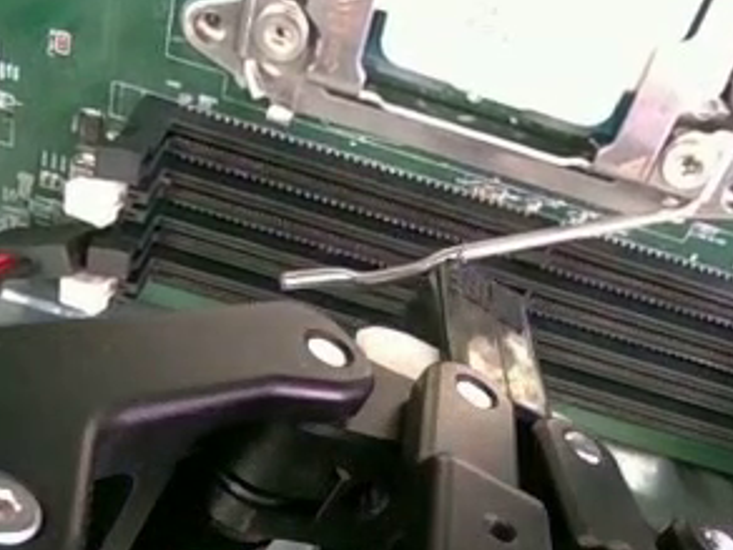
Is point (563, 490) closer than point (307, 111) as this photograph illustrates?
Yes

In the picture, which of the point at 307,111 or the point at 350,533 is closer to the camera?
the point at 350,533

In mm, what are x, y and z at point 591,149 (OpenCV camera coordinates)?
(38, -21, 170)

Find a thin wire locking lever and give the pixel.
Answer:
[518, 244]

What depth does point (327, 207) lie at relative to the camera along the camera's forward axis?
184 millimetres

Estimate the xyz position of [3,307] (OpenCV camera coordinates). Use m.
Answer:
(-0.073, 0.007, 0.201)

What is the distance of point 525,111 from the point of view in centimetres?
16.2

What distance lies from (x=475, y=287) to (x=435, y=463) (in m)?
0.061

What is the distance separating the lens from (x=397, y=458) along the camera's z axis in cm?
11.2

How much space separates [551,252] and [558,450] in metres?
0.066

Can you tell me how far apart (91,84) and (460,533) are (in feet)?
0.401

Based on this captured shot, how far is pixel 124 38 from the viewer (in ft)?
0.572

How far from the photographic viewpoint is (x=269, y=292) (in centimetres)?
19.4

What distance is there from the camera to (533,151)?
168mm

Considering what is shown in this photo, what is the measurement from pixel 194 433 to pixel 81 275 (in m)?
0.093

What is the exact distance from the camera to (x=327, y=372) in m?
0.111

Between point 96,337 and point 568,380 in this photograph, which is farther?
point 568,380

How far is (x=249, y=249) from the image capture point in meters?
0.190
